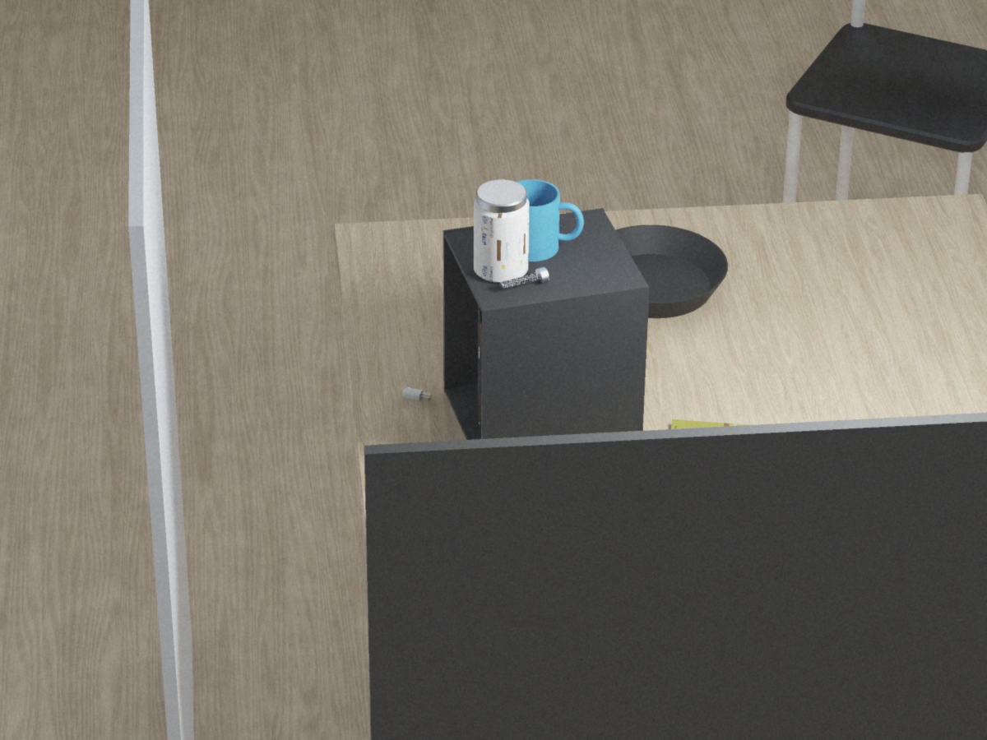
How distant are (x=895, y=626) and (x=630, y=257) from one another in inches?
26.38

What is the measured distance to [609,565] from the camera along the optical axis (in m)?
3.95

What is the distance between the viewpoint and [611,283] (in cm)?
419.8

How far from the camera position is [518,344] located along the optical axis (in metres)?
4.18

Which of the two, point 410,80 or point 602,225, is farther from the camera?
point 410,80

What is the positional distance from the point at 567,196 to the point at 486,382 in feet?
8.37

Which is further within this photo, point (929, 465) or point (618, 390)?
point (618, 390)

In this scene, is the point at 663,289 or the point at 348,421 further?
the point at 348,421

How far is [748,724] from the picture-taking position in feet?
13.59

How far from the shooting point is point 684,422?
4.39 m

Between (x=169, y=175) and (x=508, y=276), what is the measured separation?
273.2 cm

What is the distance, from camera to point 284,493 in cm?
576.1

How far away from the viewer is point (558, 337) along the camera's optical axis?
4197mm

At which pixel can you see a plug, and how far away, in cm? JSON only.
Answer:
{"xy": [416, 394], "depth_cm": 444.9}

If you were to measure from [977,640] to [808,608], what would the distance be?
0.859 feet

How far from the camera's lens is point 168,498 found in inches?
170.14

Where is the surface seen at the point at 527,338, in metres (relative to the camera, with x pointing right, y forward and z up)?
(0.050, 4.182, 0.046)

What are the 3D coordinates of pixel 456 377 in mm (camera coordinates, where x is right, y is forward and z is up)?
(-58, 4465, -12)
